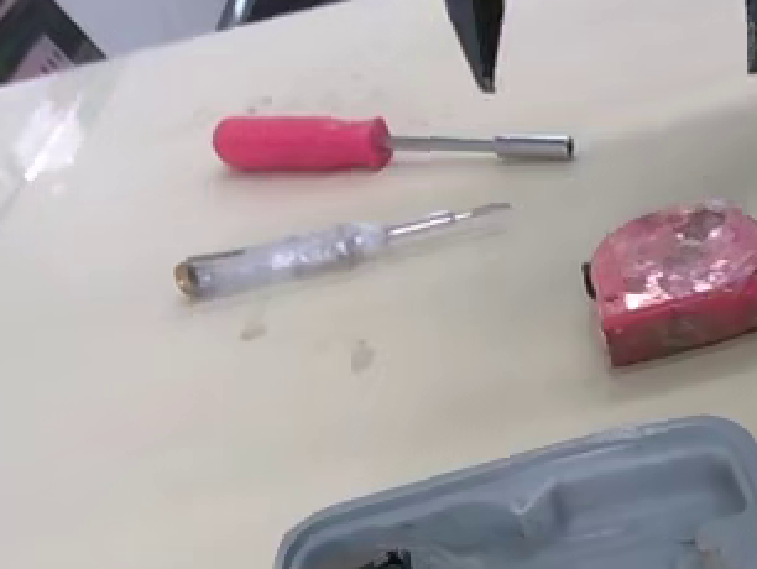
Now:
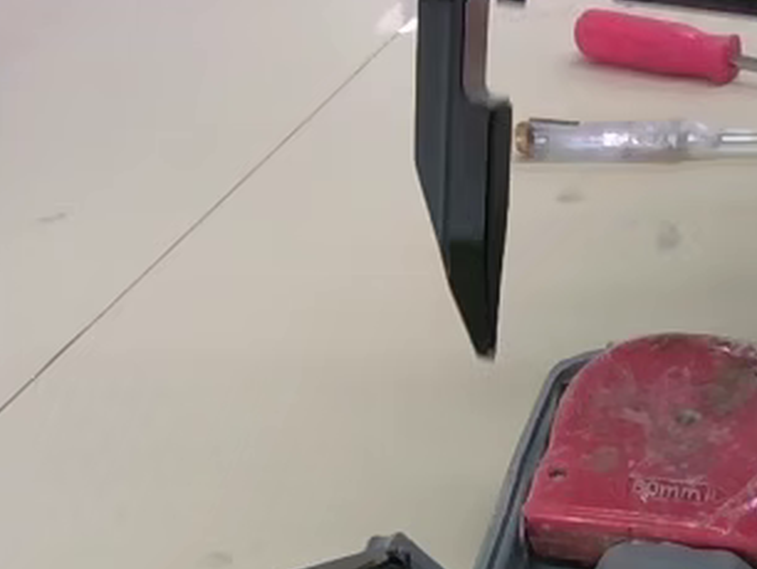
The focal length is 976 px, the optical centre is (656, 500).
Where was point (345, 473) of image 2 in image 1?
out of view
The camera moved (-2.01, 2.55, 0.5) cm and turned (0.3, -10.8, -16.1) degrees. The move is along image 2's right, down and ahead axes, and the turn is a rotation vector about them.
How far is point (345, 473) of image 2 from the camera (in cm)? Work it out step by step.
Match in image 1: out of view, so can't triangulate
Depth by eye ≈ 26.2 cm
